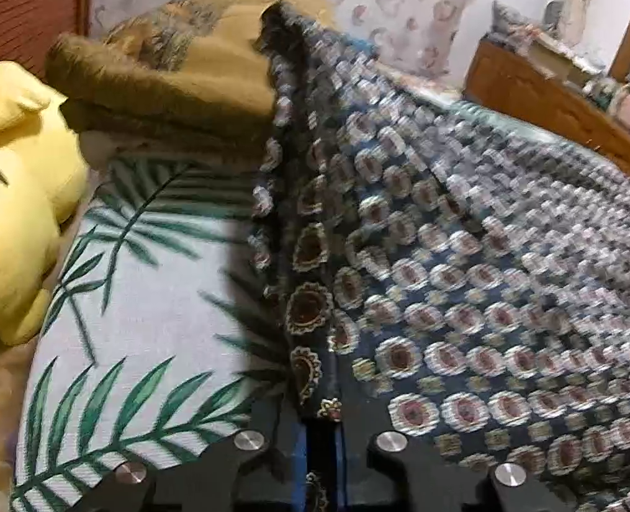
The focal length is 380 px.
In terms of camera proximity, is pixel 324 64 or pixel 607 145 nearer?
pixel 324 64

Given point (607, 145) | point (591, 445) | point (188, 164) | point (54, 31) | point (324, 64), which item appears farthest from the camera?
point (607, 145)

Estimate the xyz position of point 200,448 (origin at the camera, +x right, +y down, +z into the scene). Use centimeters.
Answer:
(-3.5, 5.8, 10.3)

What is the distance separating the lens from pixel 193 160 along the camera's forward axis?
0.20 metres

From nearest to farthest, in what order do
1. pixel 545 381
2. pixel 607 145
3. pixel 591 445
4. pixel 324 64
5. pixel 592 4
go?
pixel 591 445, pixel 545 381, pixel 324 64, pixel 607 145, pixel 592 4

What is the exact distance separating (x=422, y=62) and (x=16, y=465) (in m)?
2.42

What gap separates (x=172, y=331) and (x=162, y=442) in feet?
0.14

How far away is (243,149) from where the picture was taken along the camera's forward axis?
183 millimetres

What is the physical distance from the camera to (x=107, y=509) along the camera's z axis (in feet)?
0.17

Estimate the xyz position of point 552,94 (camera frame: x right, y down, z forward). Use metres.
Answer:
(1.148, -0.807, 1.490)

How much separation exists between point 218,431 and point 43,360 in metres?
0.07

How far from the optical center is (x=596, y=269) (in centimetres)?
21.2

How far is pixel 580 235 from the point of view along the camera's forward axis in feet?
0.79

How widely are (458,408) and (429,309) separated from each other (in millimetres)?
42

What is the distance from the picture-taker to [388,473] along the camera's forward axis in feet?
0.23

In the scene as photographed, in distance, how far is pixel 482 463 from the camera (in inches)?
4.10

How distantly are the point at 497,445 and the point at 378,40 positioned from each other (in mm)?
2248

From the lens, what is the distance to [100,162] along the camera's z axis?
187 millimetres

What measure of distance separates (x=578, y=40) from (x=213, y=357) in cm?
251.1

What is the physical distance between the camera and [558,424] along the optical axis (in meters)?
0.12

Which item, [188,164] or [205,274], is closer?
[205,274]

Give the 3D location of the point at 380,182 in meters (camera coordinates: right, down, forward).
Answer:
(0.028, -0.032, 0.163)

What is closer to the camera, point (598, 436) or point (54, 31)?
point (598, 436)
